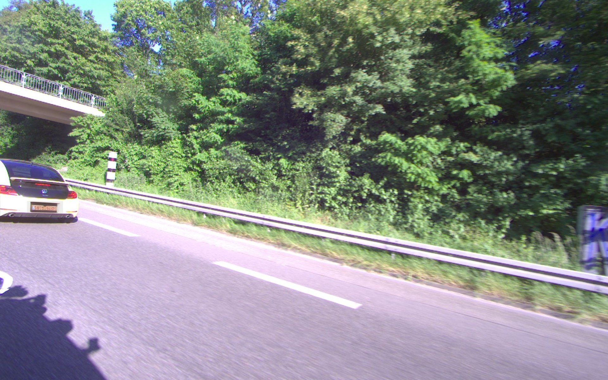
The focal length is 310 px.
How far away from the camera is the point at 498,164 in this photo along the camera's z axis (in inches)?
367

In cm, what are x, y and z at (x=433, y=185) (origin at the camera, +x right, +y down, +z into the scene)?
(426, -41, 1037)

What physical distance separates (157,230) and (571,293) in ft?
33.2

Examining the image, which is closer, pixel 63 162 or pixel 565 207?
pixel 565 207

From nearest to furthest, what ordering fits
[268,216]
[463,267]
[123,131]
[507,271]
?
1. [507,271]
2. [463,267]
3. [268,216]
4. [123,131]

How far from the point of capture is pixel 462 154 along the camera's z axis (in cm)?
1056

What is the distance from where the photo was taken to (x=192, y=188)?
16.0m

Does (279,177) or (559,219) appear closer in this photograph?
(559,219)

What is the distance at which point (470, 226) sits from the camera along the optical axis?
977cm

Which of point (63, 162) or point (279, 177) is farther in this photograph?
point (63, 162)

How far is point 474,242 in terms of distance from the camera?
30.3 feet

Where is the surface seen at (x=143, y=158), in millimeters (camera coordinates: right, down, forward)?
(-10107, -2431, 19512)

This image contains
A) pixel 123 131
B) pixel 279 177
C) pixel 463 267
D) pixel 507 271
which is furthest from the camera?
pixel 123 131

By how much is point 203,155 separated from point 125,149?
29.0 ft

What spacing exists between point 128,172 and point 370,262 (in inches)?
711

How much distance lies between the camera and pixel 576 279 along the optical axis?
19.7 ft

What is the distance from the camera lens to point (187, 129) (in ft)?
63.4

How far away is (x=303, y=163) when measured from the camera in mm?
13380

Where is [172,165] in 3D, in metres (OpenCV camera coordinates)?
(-7.32, -1.77, 17.17)

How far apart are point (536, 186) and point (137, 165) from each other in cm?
2039

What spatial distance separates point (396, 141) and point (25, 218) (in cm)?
1008

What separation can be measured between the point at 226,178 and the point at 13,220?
8.89 metres

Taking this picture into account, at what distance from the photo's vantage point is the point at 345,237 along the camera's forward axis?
8.47m
